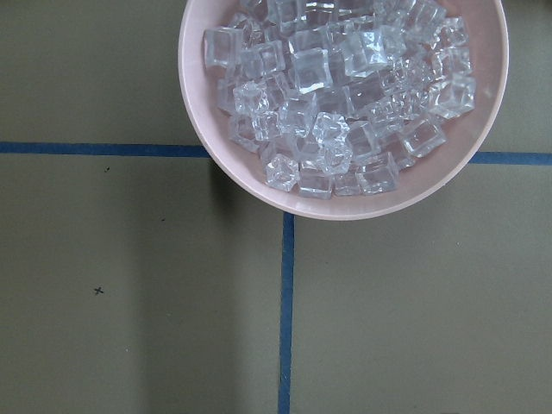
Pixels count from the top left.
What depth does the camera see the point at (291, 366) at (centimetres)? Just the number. 35.3
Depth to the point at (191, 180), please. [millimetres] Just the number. 347
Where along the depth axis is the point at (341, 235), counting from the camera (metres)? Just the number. 0.347
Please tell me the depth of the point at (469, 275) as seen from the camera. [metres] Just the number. 0.346
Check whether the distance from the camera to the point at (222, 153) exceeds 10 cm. yes
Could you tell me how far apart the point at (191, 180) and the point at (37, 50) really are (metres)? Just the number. 0.175
